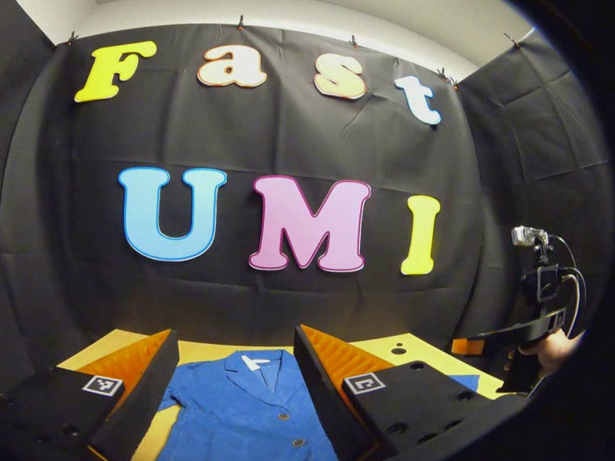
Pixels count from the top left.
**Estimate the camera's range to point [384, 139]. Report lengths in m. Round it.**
approximately 0.75 meters

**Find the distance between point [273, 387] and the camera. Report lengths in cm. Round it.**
approximately 54 centimeters

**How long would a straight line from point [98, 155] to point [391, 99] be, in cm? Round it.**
approximately 99 centimeters

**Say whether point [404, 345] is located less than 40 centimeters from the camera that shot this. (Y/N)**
N

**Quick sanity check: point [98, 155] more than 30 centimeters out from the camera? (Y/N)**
Y

